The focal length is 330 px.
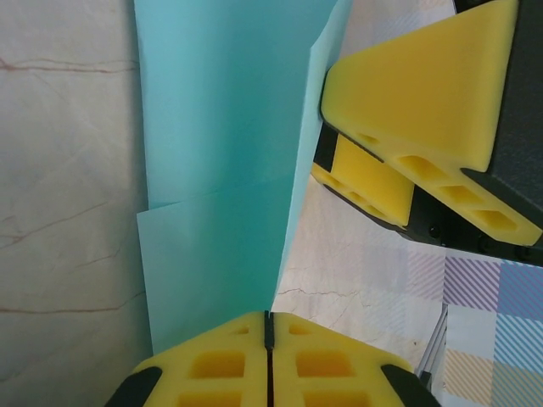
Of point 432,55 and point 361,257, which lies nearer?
point 432,55

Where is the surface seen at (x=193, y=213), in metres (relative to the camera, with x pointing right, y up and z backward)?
(-0.018, -0.002, -0.083)

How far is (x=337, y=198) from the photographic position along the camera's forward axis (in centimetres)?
16.9

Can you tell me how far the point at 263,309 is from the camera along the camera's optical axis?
9.1 cm

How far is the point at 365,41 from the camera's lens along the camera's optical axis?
188 millimetres

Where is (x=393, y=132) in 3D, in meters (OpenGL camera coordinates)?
(0.028, 0.016, -0.073)

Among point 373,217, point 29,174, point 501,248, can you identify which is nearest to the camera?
point 29,174

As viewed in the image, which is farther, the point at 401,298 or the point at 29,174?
the point at 401,298

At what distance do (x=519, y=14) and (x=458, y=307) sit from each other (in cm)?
65.2

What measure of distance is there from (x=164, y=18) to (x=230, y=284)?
6.6cm

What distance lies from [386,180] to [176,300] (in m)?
0.09

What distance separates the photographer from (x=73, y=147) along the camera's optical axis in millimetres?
65

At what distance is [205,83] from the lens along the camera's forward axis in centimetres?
8.0

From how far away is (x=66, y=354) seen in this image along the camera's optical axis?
2.59 inches

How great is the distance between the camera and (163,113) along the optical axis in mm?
77

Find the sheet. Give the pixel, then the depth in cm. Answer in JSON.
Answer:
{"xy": [221, 170], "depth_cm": 8.4}

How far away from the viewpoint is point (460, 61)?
2.61 inches
